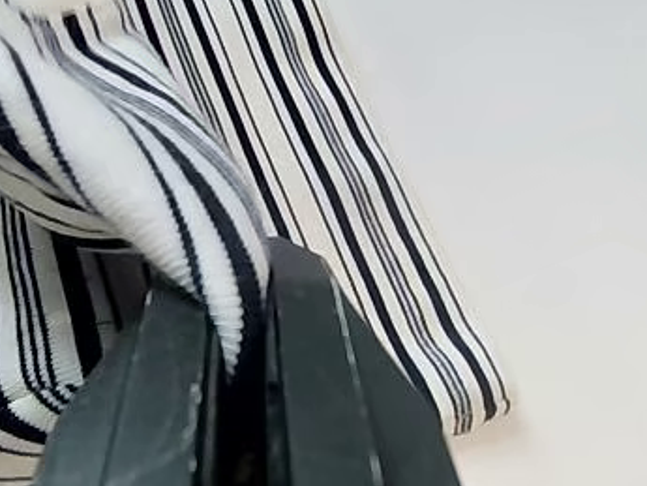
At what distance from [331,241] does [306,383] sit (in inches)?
4.99

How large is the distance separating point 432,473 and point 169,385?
0.028 meters

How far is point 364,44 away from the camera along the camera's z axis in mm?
220

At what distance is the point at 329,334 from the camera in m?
0.067

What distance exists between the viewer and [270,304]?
0.227 feet

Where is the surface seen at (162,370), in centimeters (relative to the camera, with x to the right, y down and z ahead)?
(-1.8, 1.4, 6.1)

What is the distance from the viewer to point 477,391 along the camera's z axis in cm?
18.9

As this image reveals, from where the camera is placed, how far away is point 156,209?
0.225ft

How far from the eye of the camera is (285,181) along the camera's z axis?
7.43 inches

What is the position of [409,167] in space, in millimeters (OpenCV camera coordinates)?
(30, -27, 209)

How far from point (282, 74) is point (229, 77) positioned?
0.067ft

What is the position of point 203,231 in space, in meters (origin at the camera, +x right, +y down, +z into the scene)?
(-0.015, -0.001, 0.069)

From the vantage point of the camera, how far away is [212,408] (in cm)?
6.0

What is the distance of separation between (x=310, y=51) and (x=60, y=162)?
0.157m

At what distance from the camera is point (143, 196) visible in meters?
0.068

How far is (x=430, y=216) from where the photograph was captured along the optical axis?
0.205 m
